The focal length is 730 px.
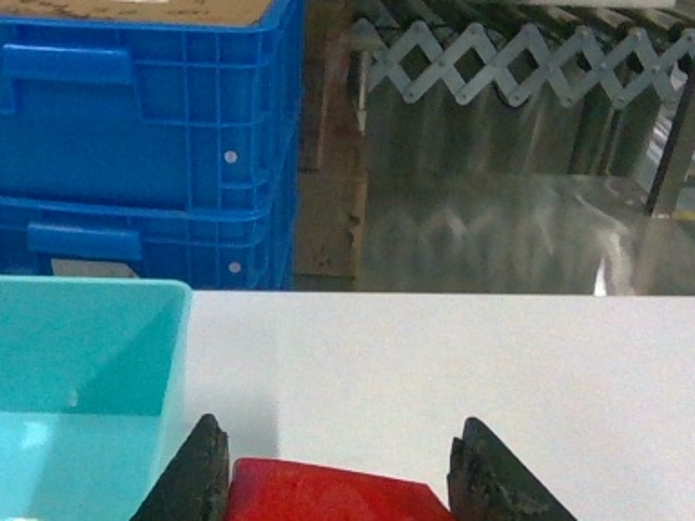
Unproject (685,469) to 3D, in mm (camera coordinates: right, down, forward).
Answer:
(213, 134, 486)

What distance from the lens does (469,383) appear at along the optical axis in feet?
1.764

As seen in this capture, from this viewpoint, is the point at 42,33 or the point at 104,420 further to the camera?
the point at 42,33

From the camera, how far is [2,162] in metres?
0.614

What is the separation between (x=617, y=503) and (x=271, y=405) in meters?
0.222

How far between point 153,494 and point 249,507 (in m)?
0.016

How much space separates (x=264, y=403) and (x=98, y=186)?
0.268 metres

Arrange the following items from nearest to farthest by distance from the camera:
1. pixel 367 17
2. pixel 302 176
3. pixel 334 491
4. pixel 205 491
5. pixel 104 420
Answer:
pixel 205 491, pixel 334 491, pixel 104 420, pixel 302 176, pixel 367 17

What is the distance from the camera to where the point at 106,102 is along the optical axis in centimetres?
58.7

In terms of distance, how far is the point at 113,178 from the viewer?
62.1 centimetres

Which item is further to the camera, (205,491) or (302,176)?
(302,176)

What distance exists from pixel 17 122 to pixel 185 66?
15.8cm

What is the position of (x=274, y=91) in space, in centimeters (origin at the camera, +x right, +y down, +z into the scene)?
(-6.6, -14.9, 64.5)

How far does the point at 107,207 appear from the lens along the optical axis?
63.0 cm

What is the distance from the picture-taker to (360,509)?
9.2 centimetres

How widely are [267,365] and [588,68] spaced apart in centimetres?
129.0

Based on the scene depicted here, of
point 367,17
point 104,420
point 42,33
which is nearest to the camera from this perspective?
point 104,420

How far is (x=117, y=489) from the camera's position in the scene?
40.4cm

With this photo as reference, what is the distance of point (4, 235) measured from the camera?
0.643 metres

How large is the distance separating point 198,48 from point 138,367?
0.267m

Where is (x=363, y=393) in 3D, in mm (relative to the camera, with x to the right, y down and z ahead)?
(10, 93, 513)

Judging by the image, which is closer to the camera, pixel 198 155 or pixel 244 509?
pixel 244 509

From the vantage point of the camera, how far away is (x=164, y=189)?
0.626 meters
